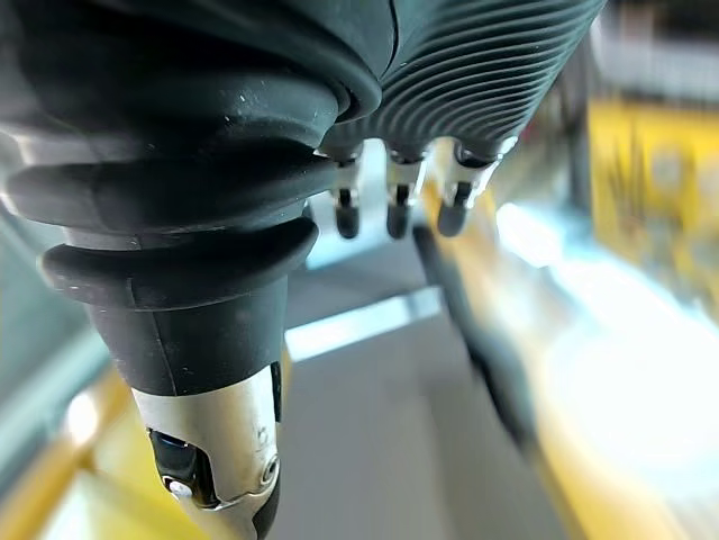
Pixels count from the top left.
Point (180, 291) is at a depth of 60 mm.
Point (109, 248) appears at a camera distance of 61 mm.
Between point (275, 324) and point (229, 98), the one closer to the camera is point (229, 98).
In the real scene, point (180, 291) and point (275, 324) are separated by 25 mm, point to point.
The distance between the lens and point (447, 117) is 99 mm.
